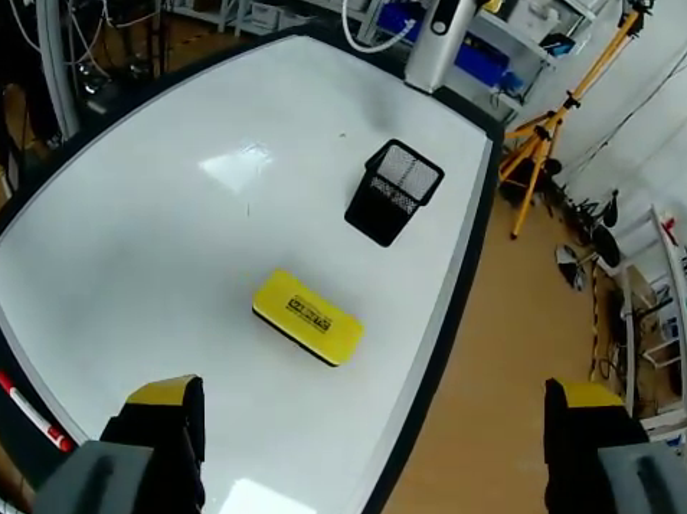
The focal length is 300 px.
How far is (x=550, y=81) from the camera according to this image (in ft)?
4.437

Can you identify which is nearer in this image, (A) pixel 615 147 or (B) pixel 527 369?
(B) pixel 527 369

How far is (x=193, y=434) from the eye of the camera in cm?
7.9

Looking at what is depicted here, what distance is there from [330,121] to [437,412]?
3.606 feet

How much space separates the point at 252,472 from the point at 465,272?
14.53 inches

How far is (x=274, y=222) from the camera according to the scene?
0.362m

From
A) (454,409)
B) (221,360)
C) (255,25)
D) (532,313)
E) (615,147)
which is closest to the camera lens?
(221,360)

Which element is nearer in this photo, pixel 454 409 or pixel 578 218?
pixel 454 409

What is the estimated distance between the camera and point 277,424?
255 mm

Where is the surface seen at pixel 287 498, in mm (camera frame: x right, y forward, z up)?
(-61, 218, -229)

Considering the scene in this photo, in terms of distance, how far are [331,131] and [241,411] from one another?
16.72 inches

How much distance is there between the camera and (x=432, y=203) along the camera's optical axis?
455mm

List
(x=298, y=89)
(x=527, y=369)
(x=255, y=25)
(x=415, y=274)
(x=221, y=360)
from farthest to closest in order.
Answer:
(x=255, y=25)
(x=527, y=369)
(x=298, y=89)
(x=415, y=274)
(x=221, y=360)

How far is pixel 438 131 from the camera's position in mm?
570

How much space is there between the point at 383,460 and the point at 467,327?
115.9cm

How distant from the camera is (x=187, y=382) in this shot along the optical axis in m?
0.095

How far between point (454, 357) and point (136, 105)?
1359mm

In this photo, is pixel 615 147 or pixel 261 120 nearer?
pixel 261 120

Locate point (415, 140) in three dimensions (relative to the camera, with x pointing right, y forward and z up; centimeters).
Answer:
(13.2, 52.9, 22.0)

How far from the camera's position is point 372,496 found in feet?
0.775

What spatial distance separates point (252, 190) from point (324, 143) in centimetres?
15.0

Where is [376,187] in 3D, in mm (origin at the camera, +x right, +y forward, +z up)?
(36, 330, 77)

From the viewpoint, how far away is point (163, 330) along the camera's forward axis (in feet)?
0.870
